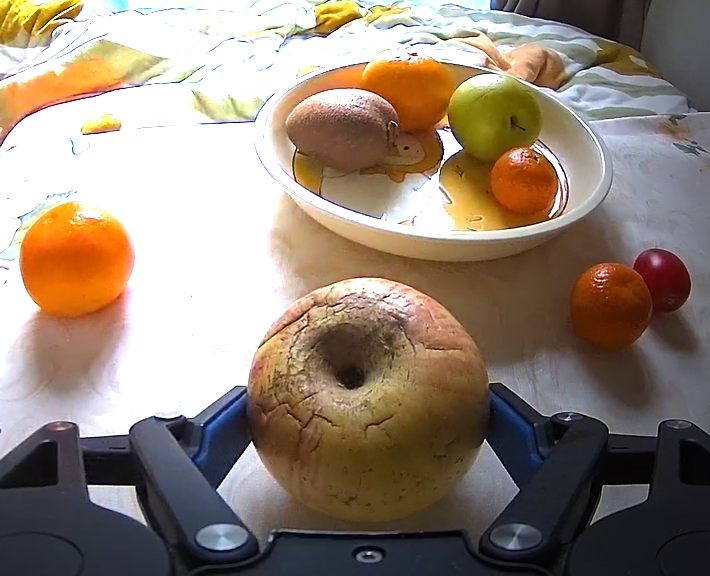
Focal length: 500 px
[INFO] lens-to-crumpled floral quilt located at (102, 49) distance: 71.8 cm
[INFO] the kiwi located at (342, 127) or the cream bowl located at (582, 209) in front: the cream bowl
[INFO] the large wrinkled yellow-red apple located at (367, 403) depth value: 11.4 cm
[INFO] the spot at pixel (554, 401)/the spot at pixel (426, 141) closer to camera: the spot at pixel (554, 401)
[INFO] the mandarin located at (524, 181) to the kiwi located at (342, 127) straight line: 9.6 cm
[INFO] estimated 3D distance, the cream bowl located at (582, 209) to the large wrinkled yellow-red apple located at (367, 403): 15.1 cm
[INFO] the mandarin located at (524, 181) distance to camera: 23.3 cm
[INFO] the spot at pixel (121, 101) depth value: 65.7 cm
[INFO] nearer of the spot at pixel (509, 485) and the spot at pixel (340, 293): the spot at pixel (340, 293)
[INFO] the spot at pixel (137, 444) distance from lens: 8.8 cm
